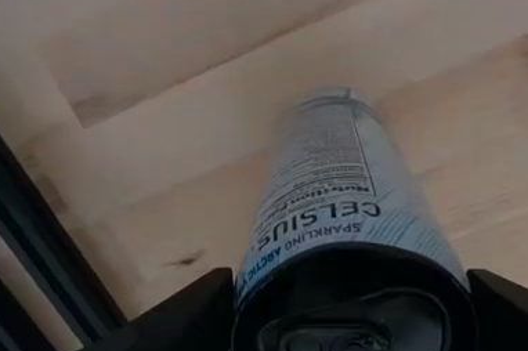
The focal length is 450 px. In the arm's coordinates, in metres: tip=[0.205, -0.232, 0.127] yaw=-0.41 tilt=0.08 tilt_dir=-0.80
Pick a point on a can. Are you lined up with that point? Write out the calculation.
Can: pixel (343, 266)
Going straight down, the gripper lands at: (359, 292)
Offset right in the image: about -0.005 m
Offset up in the image: about 0.012 m
Image right, in the arm's axes = (cos(yaw), sin(yaw)) = (cos(-0.41), sin(-0.41)) = (0.917, -0.399)
Image up, in the arm's axes = (-sin(yaw), cos(yaw)) = (0.399, 0.917)
Move = offset right * image right + offset up * image up = -0.005 * (0.917, -0.399) + 0.012 * (0.399, 0.917) = (0.000, 0.013) m
Target = tip + move = (0.205, -0.232) + (0.000, 0.013) = (0.205, -0.219) m
Length of the move = sqrt(0.000^2 + 0.013^2) = 0.013 m
Lined up (within 0.02 m)? 0.013 < 0.02, so yes
